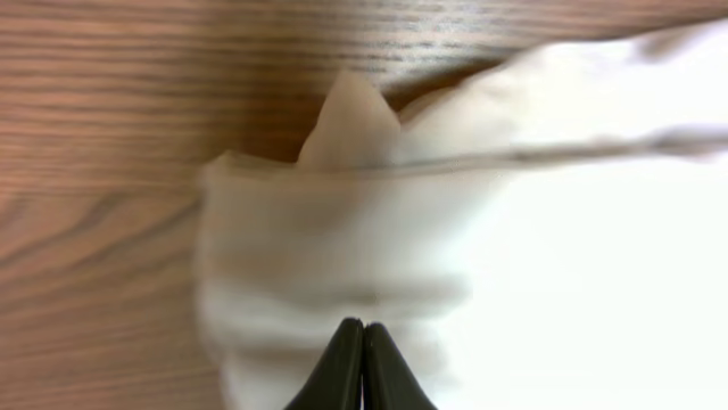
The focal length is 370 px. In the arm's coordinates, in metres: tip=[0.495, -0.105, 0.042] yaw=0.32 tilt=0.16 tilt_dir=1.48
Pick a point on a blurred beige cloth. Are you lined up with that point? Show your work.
Blurred beige cloth: pixel (340, 228)
Where the gripper would land: (355, 264)
Offset right in the picture ~ -0.005 m
Offset up in the picture ~ 0.014 m
Picture right, in the arm's axes = (cos(yaw), sin(yaw)) = (cos(0.32), sin(0.32)) = (0.949, 0.315)
Picture up, in the arm's axes = (-sin(yaw), cos(yaw)) = (-0.315, 0.949)
Move = offset right * picture right + offset up * picture up = -0.005 * (0.949, 0.315) + 0.014 * (-0.315, 0.949) = (-0.009, 0.012) m
Target = tip + move = (0.495, -0.105) + (-0.009, 0.012) = (0.486, -0.093) m
Length of the move = sqrt((-0.009)**2 + 0.012**2) = 0.015 m
Lined up (within 0.02 m)? 0.015 < 0.02, so yes
